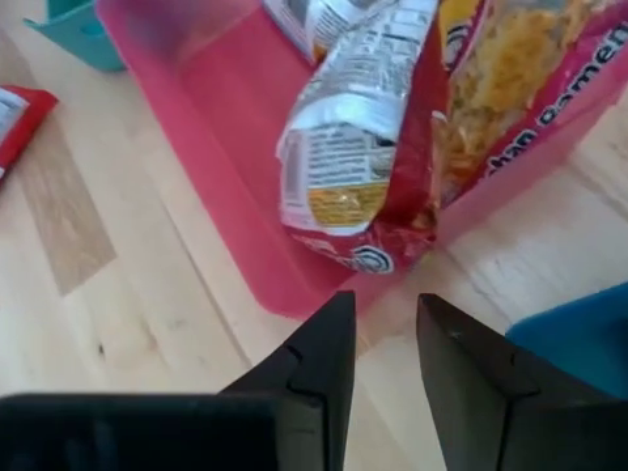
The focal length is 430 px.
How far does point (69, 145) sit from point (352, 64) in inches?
11.09

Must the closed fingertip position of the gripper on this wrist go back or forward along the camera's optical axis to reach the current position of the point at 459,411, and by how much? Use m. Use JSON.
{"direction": "back", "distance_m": 0.034}

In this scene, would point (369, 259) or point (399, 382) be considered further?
point (399, 382)

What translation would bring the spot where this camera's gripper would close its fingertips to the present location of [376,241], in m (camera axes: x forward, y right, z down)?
(0.036, 0.002, -0.017)

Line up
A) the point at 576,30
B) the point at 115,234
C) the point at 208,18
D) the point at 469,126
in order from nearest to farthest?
the point at 576,30 < the point at 469,126 < the point at 115,234 < the point at 208,18

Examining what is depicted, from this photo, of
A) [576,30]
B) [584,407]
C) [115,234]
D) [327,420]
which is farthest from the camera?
[115,234]

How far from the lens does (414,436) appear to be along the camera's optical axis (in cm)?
20.1

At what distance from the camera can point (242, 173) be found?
282 mm

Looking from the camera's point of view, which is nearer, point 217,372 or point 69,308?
point 217,372

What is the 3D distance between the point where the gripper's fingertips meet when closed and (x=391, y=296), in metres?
0.121

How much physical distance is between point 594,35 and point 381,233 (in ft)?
0.314

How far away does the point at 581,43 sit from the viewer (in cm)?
13.5

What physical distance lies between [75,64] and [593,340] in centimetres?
42.2

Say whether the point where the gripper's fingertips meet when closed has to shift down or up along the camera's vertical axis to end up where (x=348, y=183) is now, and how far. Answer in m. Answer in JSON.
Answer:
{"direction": "up", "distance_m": 0.036}

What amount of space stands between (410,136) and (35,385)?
0.911 feet

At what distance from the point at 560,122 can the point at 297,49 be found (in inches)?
7.91

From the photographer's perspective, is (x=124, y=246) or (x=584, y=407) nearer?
(x=584, y=407)

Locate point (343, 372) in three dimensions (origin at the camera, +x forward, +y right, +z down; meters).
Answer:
(0.080, 0.006, 0.026)

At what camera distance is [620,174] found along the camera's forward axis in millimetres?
209

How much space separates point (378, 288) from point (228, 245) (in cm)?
9.5

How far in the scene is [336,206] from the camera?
5.80 inches

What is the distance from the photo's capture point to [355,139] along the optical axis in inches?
5.44

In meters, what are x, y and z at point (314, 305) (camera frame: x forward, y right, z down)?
(0.236, 0.001, 0.039)

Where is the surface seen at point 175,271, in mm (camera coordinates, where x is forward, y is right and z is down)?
(273, -85, 22)

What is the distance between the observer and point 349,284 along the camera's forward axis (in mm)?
234

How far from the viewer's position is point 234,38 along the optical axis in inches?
12.78

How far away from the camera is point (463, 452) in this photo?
0.072 m
